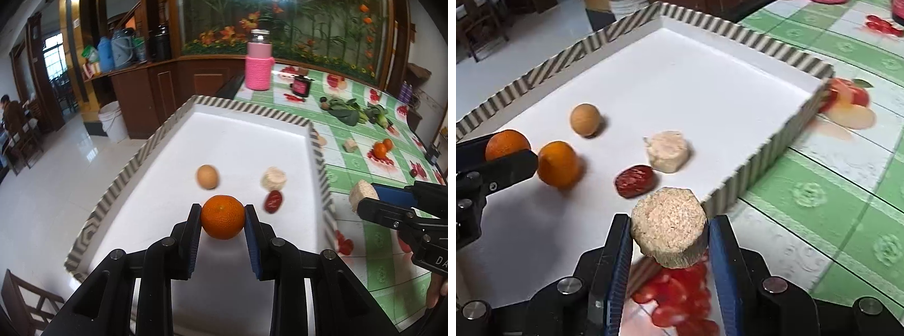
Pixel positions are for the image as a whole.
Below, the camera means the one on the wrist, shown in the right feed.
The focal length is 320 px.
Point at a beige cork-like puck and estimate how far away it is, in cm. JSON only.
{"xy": [669, 224], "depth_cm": 11.6}
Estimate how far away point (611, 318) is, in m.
0.073
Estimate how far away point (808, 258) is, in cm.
16.6
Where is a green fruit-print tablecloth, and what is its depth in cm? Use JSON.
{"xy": [895, 242], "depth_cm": 15.6}
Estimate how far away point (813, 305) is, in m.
0.066
